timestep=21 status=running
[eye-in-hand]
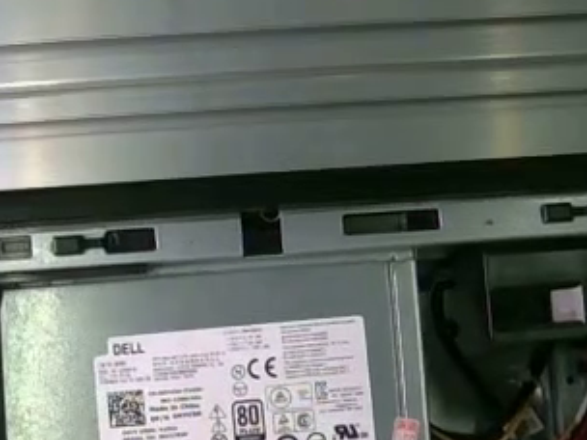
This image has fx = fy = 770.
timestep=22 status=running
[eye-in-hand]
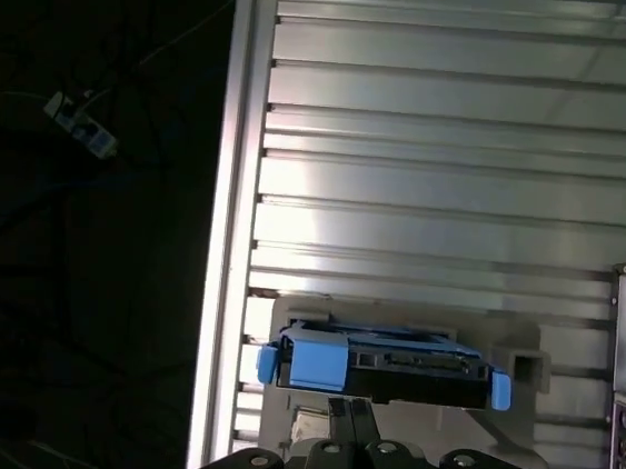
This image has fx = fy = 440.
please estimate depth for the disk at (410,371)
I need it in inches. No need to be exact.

8

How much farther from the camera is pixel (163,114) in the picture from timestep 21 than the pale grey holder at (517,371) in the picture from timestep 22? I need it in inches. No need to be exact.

2

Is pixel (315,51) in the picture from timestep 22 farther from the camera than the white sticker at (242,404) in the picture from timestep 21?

yes

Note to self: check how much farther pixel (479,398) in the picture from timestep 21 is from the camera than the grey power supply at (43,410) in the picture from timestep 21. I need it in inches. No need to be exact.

6

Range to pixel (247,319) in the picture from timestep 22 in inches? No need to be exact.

14

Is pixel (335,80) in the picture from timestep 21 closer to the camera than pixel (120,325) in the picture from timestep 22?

yes

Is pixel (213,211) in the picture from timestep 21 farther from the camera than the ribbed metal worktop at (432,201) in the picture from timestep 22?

no

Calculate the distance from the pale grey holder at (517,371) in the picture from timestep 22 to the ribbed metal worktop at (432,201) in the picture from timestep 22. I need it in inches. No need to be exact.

6

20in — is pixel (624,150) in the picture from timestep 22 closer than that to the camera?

yes

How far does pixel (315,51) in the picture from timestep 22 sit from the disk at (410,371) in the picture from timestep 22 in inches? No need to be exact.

11

